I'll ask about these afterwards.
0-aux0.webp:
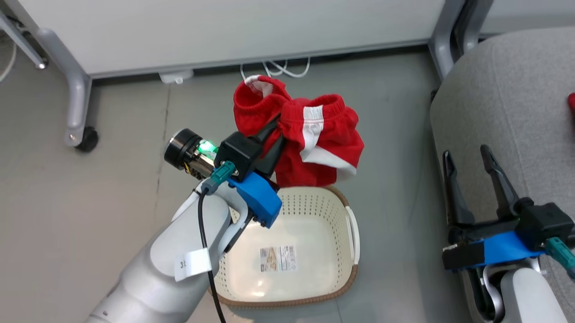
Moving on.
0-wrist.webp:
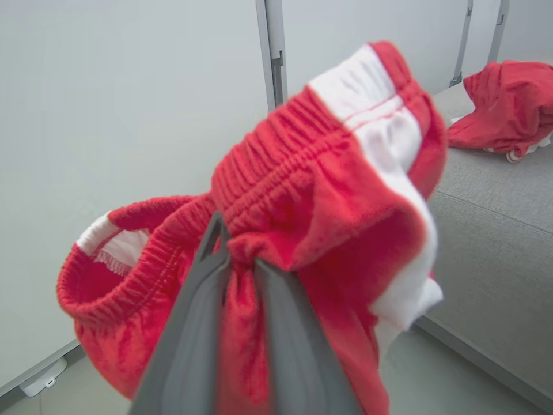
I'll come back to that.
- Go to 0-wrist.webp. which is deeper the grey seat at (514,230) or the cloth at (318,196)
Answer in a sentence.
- Ranking the grey seat at (514,230) and the cloth at (318,196) by depth, the farther comes out as the grey seat.
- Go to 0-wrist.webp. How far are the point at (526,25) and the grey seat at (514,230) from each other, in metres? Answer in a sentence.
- Going straight from the point at (526,25) to the grey seat at (514,230) covers 1.284 metres.
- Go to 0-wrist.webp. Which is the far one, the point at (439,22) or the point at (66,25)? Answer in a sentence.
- Between the point at (439,22) and the point at (66,25), the object deeper in the scene is the point at (439,22).
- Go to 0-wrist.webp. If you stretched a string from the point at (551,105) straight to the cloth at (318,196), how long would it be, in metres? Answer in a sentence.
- The segment joining the point at (551,105) and the cloth at (318,196) has a length of 0.440 metres.
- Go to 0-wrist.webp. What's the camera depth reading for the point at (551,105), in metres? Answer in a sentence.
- The distance from the camera to the point at (551,105) is 0.344 metres.
